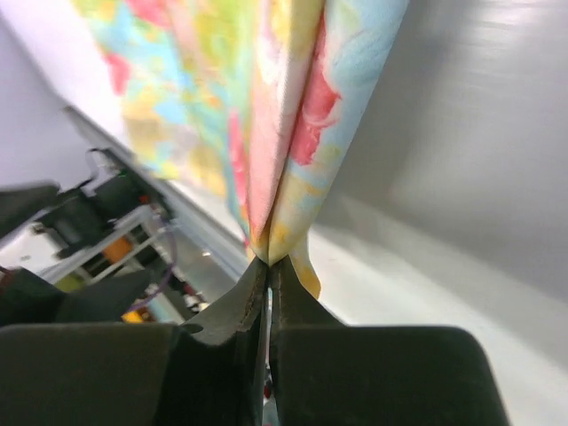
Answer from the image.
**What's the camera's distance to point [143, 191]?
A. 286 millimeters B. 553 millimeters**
B.

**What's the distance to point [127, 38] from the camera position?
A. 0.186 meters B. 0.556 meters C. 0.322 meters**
A.

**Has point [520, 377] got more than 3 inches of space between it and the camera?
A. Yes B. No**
A.

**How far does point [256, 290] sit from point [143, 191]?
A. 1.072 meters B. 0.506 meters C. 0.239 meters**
B.

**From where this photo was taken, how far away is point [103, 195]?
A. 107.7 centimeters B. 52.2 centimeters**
B.

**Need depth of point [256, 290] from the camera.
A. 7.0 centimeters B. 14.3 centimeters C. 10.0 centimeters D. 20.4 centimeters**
C.

